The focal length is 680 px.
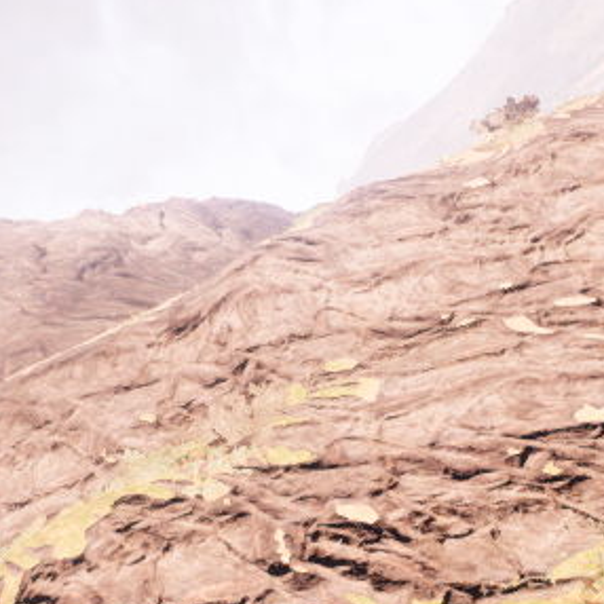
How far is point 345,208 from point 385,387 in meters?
5.41

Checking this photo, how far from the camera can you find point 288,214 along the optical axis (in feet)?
176

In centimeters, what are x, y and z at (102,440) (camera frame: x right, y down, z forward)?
(-304, 213, 998)

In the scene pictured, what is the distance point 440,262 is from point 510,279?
4.21ft

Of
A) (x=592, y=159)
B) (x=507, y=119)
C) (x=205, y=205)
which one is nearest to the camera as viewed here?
(x=592, y=159)

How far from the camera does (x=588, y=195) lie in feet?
34.9

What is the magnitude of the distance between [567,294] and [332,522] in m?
4.71

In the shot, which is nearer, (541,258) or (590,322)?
(590,322)

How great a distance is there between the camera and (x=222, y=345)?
35.5ft

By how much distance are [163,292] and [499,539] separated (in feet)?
84.9

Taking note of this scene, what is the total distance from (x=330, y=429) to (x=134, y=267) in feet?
93.1

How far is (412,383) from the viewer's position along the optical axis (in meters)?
8.00

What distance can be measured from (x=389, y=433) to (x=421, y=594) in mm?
2240

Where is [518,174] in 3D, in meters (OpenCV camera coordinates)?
(3.56, -2.01, 11.76)

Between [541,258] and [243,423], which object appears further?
[541,258]

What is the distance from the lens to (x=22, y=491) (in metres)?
9.72

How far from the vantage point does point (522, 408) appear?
22.9 feet

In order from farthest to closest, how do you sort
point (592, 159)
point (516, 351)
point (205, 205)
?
point (205, 205)
point (592, 159)
point (516, 351)

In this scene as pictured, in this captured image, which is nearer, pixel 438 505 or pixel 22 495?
pixel 438 505

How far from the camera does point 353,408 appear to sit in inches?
308

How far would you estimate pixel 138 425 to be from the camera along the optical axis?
9.97 meters

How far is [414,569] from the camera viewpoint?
17.8 feet

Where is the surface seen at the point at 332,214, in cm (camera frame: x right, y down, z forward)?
(54, -150, 1278)
